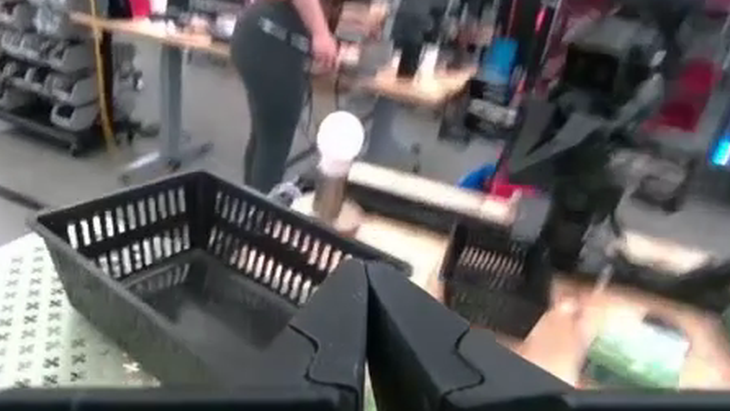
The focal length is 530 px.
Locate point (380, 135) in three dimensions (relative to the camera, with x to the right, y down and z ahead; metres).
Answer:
(0.068, -0.334, 2.527)

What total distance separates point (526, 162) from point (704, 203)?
148.59 inches

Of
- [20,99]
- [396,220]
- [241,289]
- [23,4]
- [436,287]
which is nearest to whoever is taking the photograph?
[241,289]

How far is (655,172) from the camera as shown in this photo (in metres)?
0.40

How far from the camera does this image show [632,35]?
1.334 feet

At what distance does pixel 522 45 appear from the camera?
12.522ft

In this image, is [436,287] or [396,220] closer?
[436,287]

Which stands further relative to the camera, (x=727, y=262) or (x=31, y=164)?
(x=31, y=164)

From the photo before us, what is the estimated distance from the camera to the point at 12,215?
2.10 m

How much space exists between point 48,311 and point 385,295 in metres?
0.24

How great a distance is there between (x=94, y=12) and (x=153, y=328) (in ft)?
8.18

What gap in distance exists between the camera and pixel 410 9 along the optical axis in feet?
8.41

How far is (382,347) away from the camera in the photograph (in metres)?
0.09

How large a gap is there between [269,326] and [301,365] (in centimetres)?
23.8

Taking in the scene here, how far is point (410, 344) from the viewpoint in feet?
0.23

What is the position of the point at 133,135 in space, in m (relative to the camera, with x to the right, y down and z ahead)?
(-1.391, -0.422, 3.062)

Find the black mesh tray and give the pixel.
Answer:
[185,261]

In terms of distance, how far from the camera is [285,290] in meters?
0.32
